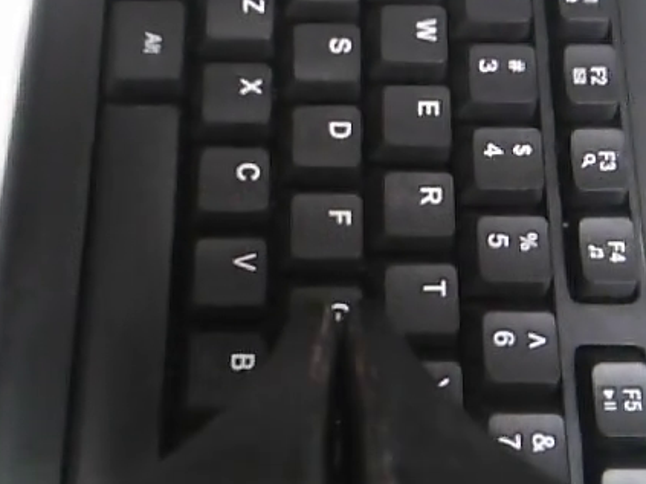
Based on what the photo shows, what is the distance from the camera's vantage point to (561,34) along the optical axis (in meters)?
0.16

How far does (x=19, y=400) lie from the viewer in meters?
0.15

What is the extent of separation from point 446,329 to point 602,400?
32 millimetres

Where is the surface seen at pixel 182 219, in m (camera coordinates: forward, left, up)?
(0.154, 0.029, 0.005)

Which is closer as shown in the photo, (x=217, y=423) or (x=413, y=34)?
(x=217, y=423)

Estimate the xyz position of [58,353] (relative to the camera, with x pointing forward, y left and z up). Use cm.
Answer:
(15.0, 5.1, -2.2)

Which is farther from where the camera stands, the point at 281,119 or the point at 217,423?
the point at 281,119

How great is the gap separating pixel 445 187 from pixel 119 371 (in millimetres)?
74

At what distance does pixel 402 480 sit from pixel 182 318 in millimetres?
90

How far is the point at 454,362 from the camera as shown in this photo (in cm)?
14.8

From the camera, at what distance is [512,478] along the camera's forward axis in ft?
0.23

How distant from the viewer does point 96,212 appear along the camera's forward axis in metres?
0.15

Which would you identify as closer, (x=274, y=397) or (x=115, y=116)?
(x=274, y=397)

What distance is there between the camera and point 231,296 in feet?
0.49

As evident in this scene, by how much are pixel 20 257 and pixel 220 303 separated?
0.141 ft

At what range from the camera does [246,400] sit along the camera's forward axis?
0.09 meters

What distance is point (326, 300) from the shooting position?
15.1 cm

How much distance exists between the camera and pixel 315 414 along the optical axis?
0.272ft

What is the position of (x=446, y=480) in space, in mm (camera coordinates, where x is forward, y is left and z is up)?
(68, -11, -21)

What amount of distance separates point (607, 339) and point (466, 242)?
3.3 cm

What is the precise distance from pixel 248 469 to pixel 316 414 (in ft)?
0.05
